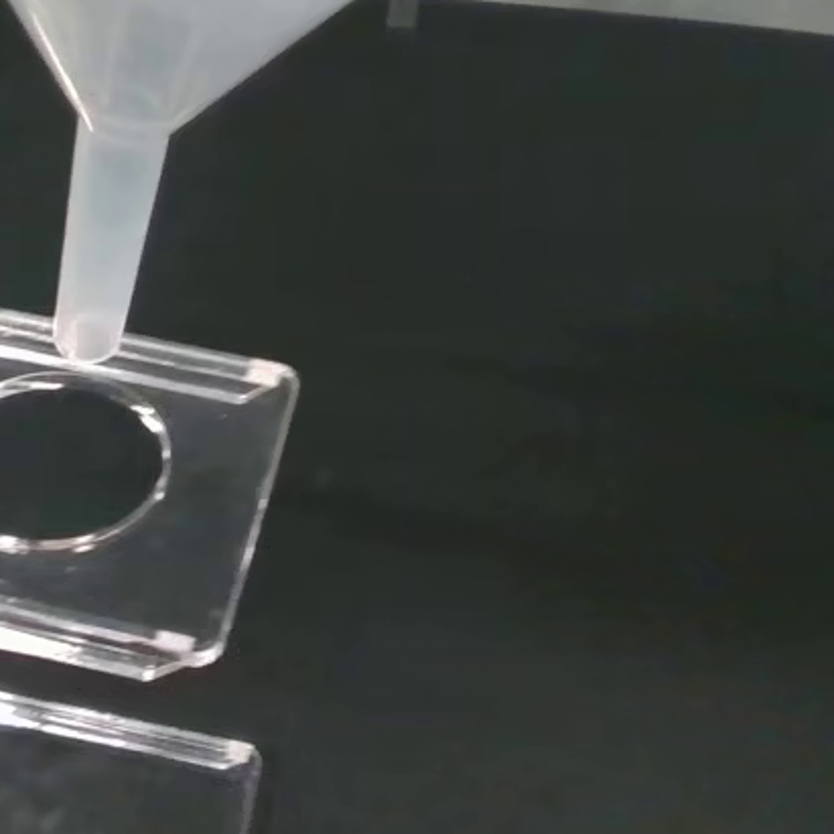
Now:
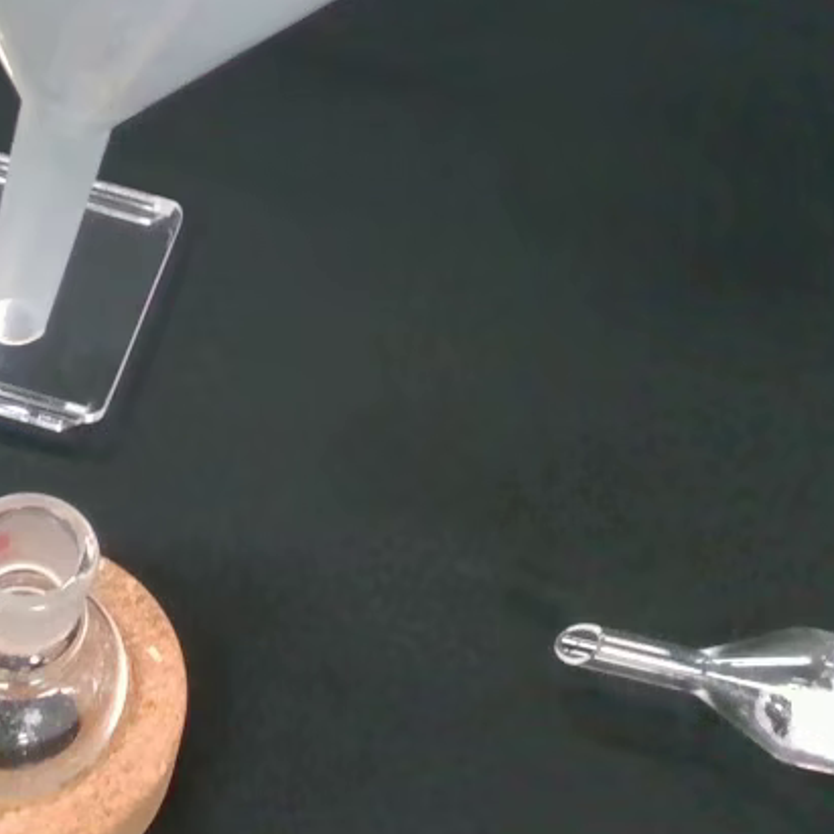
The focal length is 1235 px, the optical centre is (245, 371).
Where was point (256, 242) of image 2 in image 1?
[324, 774]
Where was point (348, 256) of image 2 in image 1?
[426, 783]
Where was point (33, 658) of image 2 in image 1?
out of view
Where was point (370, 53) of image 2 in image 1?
[424, 509]
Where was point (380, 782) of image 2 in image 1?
out of view
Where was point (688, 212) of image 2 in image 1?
[797, 679]
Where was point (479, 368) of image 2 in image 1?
out of view
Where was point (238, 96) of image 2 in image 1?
[289, 581]
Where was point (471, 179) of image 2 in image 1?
[552, 662]
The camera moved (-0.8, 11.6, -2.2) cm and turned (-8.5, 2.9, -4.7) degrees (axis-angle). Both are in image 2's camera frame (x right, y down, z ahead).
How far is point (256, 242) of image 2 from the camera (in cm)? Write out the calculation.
In image 1: (324, 774)
Lens distortion: small
Without the rotation = (324, 774) rotated by (8.5, -2.9, 4.7) degrees = (235, 581)
Disparity in y = 581 − 242 = 339 px
Pixels from centre = 581 − 371 = 210 px
Depth = (focal length × move down − pixels from centre × move ahead) ÷ disparity = (1235 × 11.6 − 210 × (-2.2)) ÷ 339 = (14326 − (-462)) ÷ 339 = 14788 ÷ 339 = 43.6 cm
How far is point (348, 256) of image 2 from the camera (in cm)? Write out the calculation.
In image 1: (426, 783)
Lens distortion: small
Without the rotation = (426, 783) rotated by (8.5, -2.9, 4.7) degrees = (331, 596)
Disparity in y = 596 − 256 = 340 px
Pixels from centre = 596 − 371 = 225 px
Depth = (focal length × move down − pixels from centre × move ahead) ÷ disparity = (1235 × 11.6 − 225 × (-2.2)) ÷ 340 = (14326 − (-495)) ÷ 340 = 14821 ÷ 340 = 43.6 cm
